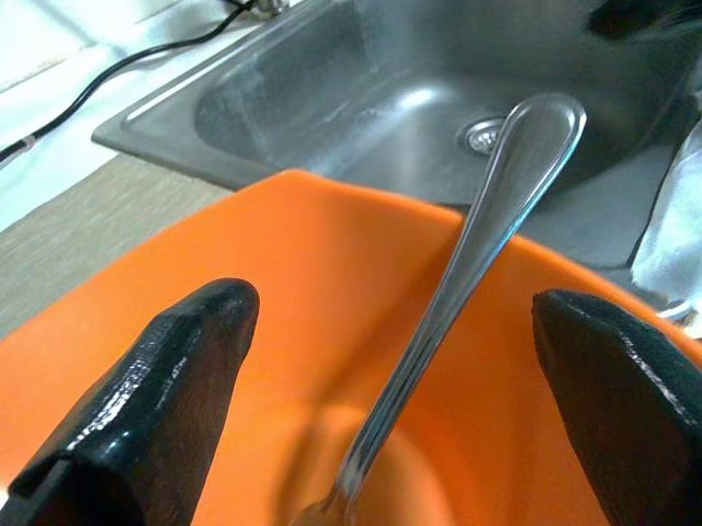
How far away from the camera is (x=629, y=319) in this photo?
0.249 ft

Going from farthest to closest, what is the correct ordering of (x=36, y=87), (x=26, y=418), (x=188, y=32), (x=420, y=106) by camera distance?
(x=420, y=106) → (x=188, y=32) → (x=36, y=87) → (x=26, y=418)

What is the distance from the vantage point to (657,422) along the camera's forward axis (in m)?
0.064

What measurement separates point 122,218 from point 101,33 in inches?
10.45

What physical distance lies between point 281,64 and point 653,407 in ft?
1.623

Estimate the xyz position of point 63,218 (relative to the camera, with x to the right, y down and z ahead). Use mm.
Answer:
(-198, -32, 298)

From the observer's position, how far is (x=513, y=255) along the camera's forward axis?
0.412 feet

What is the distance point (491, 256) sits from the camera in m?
0.123

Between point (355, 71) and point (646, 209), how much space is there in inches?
17.97

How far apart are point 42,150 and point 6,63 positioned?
0.084 metres

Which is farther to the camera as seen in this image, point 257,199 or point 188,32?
point 188,32

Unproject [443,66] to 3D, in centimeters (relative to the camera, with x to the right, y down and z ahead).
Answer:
(12.8, -29.1, 64.7)

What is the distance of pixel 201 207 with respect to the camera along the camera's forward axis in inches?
10.93

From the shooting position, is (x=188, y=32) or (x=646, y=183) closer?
(x=646, y=183)

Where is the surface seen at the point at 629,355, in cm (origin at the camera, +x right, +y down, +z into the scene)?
(4.3, 1.4, 7.0)

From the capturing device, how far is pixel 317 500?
145mm

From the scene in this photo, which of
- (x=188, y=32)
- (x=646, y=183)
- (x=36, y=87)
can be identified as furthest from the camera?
(x=188, y=32)

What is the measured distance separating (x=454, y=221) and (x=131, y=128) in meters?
0.333

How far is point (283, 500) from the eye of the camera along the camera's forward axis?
0.482 feet

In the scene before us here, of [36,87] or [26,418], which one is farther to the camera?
[36,87]

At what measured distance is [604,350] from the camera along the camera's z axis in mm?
75

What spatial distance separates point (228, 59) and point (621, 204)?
382mm

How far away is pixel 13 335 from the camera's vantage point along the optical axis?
135mm
